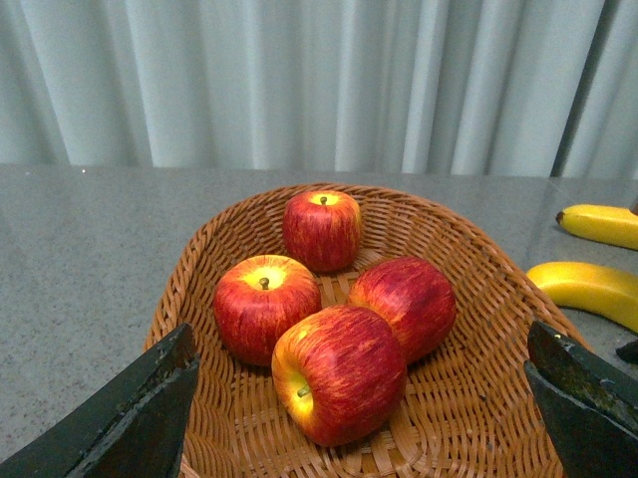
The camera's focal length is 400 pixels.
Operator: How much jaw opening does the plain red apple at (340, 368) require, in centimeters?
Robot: 7.1 cm
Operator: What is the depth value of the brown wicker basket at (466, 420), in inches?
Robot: 9.2 in
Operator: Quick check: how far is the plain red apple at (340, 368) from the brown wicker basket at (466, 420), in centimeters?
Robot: 9.9 cm
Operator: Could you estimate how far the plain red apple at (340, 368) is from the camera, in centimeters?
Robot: 19.2 cm
